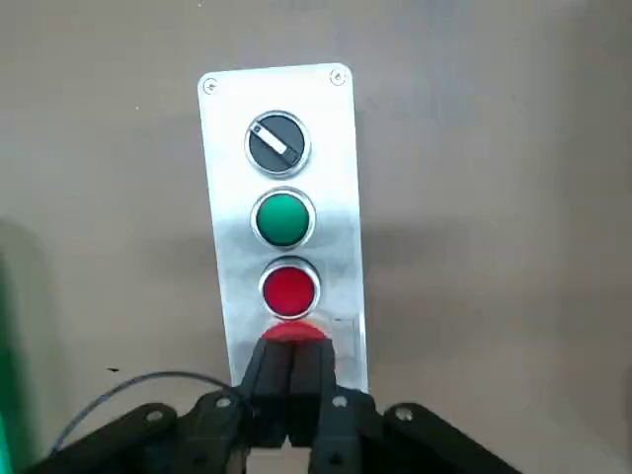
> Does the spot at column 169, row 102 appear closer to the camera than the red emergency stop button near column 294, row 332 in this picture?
no
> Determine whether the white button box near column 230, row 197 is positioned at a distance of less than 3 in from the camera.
no
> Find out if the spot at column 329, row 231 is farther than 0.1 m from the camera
yes
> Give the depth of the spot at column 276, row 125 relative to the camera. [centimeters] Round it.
Looks like 17 cm.
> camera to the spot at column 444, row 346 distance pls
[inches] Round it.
Approximately 10 in.
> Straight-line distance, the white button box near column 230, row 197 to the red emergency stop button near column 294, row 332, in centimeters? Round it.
It's about 7 cm.
